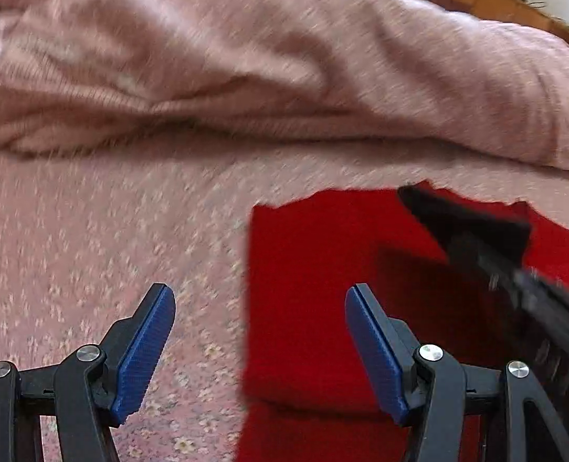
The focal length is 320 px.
The depth of point (198, 420) is 7 in.
Measured in 3D, the distance from point (274, 60) to point (198, 420) is 11 in.
The segment joining point (126, 354) and point (287, 213) has a length of 8 in.
Point (176, 1) lies at a distance from point (519, 187) of about 19 in.
Of point (126, 354) and point (287, 213), the more distant from the viewpoint is point (287, 213).
